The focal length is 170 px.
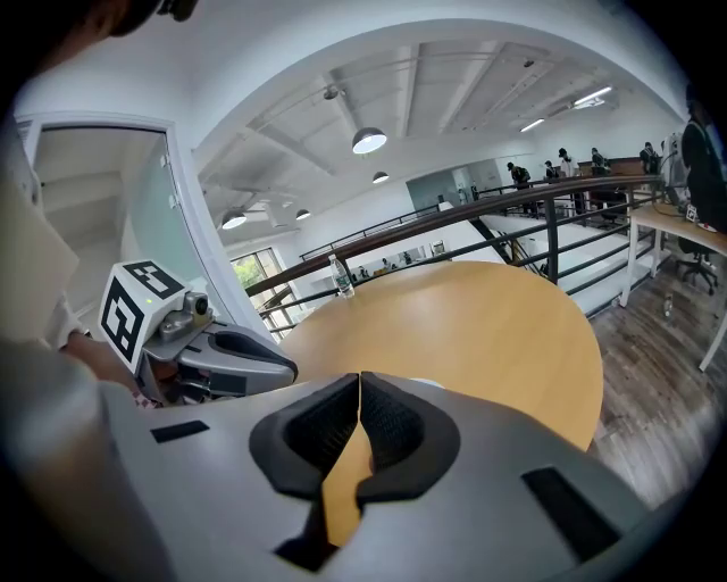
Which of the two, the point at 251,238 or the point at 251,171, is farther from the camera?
the point at 251,238

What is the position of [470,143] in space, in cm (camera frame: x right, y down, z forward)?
(403.8, -534.2, 466.8)

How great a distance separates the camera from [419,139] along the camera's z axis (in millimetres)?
4791

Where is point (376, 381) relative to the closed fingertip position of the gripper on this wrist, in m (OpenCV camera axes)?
(0.015, 0.001, -0.017)

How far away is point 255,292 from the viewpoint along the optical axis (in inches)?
44.97

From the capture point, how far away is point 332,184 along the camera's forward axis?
5668 mm

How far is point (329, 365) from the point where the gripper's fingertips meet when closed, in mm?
383

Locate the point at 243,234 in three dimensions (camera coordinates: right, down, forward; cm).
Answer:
(-341.7, -149.2, 424.9)

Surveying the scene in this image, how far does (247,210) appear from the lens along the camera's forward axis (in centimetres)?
334.6

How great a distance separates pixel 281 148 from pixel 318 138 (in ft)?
3.671

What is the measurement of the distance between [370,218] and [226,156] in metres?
4.823

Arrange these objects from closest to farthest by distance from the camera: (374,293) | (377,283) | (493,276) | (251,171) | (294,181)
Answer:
1. (493,276)
2. (374,293)
3. (377,283)
4. (251,171)
5. (294,181)

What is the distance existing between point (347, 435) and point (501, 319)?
425 mm

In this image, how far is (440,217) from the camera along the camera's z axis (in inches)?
31.82

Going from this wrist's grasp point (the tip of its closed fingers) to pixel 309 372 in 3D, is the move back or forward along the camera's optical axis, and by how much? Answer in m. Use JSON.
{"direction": "forward", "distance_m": 0.339}

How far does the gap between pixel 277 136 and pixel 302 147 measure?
1.049 meters

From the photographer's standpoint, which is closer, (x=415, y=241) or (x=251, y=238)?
(x=251, y=238)

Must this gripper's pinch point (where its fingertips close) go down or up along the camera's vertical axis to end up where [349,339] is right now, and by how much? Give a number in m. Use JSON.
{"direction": "down", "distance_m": 0.112}

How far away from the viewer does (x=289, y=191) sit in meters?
4.930

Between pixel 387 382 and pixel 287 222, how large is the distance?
17.066ft

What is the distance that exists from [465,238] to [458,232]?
505 millimetres

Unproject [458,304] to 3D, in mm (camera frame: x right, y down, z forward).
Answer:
(283, 51, 469)

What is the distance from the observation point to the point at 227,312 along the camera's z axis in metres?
0.952

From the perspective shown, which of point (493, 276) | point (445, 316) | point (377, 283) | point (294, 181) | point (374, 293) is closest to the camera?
point (445, 316)

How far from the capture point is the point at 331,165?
508.8cm

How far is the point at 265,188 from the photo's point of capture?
4365mm

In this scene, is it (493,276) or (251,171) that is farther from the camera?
(251,171)
